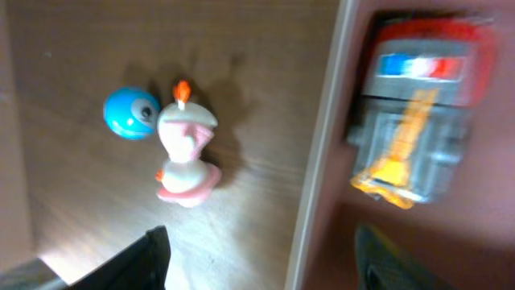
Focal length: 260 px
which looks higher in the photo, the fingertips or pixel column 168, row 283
The fingertips
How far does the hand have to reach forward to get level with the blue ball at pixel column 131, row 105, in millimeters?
~203 mm
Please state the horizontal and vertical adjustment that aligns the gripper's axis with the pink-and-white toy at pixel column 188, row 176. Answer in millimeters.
Left: 68 mm, down: 68 mm
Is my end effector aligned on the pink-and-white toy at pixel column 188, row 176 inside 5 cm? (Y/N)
N
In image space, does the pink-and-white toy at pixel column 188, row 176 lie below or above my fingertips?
Above
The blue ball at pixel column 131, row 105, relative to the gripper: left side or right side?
Left
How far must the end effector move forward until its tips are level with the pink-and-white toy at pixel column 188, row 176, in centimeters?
~15.4 cm
